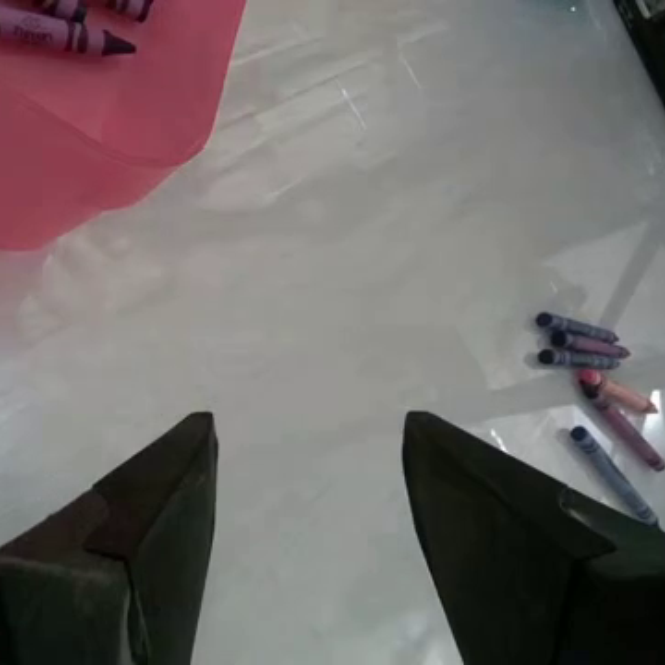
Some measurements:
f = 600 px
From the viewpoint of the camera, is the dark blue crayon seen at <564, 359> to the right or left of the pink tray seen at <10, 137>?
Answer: right
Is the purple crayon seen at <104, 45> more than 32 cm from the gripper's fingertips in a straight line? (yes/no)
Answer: No
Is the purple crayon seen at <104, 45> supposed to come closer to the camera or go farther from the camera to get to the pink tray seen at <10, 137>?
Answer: closer
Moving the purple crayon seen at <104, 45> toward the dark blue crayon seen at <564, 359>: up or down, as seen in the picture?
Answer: down
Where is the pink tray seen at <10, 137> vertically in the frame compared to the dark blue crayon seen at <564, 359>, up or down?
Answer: up
